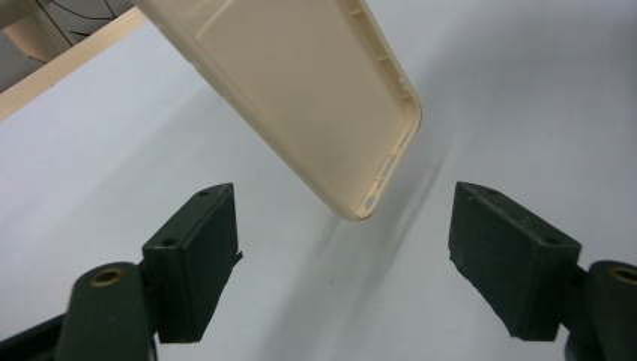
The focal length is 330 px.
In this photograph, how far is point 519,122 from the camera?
0.244 metres

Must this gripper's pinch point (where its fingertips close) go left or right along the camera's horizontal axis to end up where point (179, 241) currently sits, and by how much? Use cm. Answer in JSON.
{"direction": "left", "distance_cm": 3.9}

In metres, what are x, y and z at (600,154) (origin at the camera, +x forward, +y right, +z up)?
(0.220, 0.192, 0.018)

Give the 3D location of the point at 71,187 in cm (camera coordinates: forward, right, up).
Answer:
(25.5, -19.5, -0.5)

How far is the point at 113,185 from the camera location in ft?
0.824

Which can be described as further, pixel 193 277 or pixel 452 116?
pixel 452 116

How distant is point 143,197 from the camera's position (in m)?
0.240

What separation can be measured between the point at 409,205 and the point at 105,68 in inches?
13.71

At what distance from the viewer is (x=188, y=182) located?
24.5 centimetres

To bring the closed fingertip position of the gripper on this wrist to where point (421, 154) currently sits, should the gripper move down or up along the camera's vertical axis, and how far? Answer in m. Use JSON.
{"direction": "up", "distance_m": 0.027}

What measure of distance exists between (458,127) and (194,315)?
233 mm

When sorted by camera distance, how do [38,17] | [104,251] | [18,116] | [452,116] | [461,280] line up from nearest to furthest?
[461,280], [104,251], [452,116], [18,116], [38,17]

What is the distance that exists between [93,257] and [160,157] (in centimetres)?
8.8

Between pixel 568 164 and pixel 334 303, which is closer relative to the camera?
pixel 334 303

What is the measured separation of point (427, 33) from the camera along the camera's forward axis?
1.048ft

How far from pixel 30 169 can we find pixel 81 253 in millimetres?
114

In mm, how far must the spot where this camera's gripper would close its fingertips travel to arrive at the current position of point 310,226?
103

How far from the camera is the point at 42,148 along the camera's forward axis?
0.285 m

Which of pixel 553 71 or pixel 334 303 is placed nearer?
pixel 334 303

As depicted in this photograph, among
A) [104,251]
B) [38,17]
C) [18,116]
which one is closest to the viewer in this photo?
[104,251]

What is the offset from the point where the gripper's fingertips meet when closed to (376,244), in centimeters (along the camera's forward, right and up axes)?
(8.7, 2.6, -3.2)

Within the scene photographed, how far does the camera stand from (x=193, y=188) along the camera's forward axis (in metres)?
0.240

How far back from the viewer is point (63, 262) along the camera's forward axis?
21.6cm

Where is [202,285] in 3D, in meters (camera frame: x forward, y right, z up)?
(0.076, -0.027, -0.024)

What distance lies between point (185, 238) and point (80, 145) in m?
0.281

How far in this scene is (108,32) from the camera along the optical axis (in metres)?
0.440

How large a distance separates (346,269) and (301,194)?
2.44 inches
